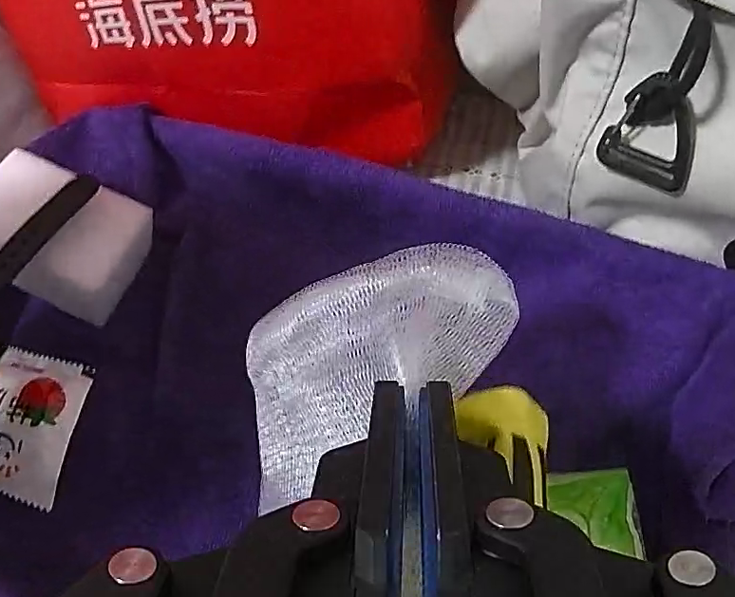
So which is further, the green packet at (592,506) or the towel at (634,345)?
=> towel
Let me know whether the snack packet at (14,425) is farther from the camera than 0.45 m.
=> no
Could you estimate how far the yellow pouch at (506,430) is from the camera? Give it in m. Round it. Leave out the unit.
=> 0.13
Is the spot at (387,215) further away from the camera than the spot at (694,40)?
=> yes
Work out whether the spot at (190,499) or the spot at (252,557) is the more distant one.
=> spot at (190,499)
What's the depth to the spot at (355,566)? Give it in m. Round it. Leave out the unit.
=> 0.08
